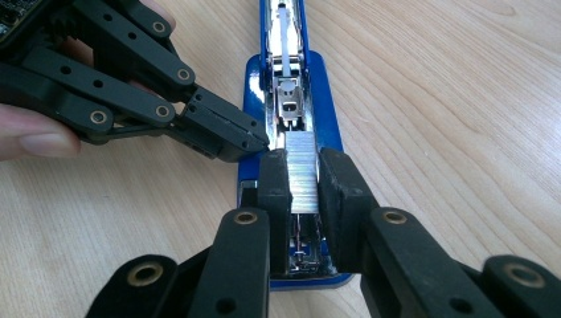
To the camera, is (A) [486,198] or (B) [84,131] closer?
(B) [84,131]

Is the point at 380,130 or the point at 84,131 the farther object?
the point at 380,130

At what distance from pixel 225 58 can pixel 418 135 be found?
0.428 ft

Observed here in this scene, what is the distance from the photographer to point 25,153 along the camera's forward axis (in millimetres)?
99

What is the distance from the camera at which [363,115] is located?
17.1 cm

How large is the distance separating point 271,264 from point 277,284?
5.8 cm

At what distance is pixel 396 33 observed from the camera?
195 millimetres

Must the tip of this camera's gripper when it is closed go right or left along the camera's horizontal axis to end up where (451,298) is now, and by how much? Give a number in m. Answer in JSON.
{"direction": "right", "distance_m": 0.020}

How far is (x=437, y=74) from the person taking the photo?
0.593 ft

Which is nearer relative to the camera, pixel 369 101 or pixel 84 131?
pixel 84 131

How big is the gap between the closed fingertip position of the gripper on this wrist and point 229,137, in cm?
3.6

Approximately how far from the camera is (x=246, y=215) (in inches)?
2.84

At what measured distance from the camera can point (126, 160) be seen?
0.165m

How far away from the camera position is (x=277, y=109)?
138 millimetres

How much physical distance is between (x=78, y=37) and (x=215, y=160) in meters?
0.082

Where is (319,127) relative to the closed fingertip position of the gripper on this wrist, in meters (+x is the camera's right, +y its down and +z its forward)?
(0.013, -0.023, 0.043)

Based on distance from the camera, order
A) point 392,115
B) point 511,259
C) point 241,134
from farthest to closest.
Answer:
point 392,115 → point 241,134 → point 511,259

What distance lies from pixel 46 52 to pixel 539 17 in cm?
28.2

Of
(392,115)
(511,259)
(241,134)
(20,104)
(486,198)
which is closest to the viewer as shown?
(511,259)

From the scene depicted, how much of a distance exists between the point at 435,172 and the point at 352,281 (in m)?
0.074

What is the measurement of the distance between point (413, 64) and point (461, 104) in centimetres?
3.8

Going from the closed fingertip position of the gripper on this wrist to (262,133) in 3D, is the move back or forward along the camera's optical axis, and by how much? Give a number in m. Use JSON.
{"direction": "forward", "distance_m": 0.020}

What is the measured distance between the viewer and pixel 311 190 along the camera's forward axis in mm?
96

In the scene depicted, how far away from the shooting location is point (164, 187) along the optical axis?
0.516 feet

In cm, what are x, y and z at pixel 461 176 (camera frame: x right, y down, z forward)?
(9.7, 1.0, 15.4)

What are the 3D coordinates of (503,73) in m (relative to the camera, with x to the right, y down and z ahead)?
(0.141, -0.054, 0.180)

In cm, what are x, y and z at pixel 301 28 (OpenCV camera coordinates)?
(1.1, -7.1, 15.6)
